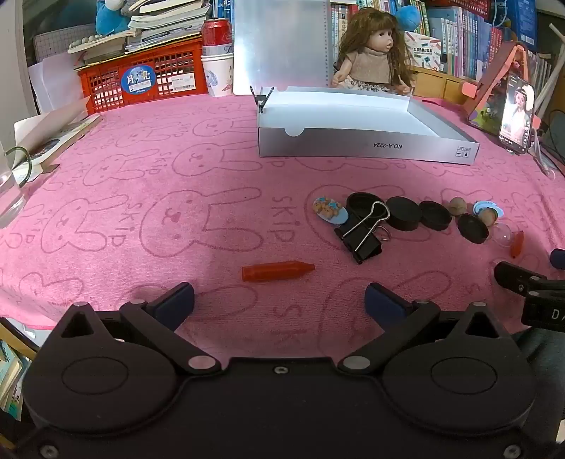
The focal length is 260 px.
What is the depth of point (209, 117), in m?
0.408
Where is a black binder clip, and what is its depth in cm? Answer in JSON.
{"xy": [360, 239], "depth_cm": 18.1}
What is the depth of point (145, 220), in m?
0.208
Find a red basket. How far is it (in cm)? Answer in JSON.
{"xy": [173, 63], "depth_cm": 51.7}
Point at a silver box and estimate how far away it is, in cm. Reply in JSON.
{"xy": [369, 115], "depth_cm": 41.2}
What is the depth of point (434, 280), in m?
0.162
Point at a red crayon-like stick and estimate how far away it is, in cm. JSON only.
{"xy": [285, 270], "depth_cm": 16.4}
